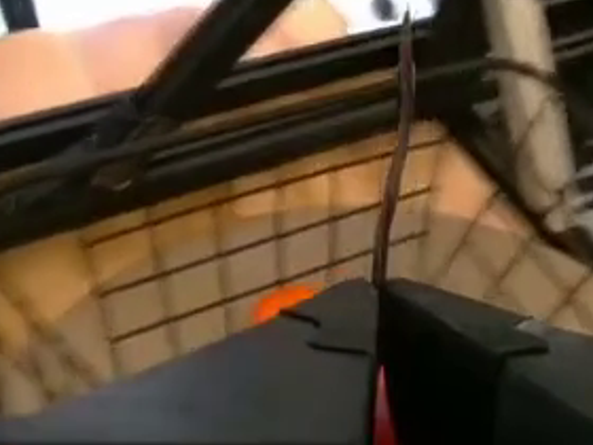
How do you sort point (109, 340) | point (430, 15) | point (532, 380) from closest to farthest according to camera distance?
point (532, 380) → point (109, 340) → point (430, 15)

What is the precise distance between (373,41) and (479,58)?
3.14 inches

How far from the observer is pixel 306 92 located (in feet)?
1.425

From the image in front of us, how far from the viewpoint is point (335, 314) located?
0.262 feet

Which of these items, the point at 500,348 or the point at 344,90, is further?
the point at 344,90

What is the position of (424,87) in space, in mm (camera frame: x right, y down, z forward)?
(80, -84, 421)

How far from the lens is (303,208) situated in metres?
0.394

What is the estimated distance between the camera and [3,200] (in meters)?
0.353

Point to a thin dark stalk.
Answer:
(394, 185)

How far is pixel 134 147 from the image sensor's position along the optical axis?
326mm

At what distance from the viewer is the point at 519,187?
15.68 inches

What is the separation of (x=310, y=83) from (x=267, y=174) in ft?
0.233

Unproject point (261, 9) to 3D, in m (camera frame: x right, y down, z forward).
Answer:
(-0.016, -0.099, 0.316)

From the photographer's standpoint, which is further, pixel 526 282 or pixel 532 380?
pixel 526 282

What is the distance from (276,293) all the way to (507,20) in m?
0.193

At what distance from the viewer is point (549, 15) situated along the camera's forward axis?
19.79 inches

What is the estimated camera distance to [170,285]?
1.164 ft

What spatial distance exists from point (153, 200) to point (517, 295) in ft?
0.664
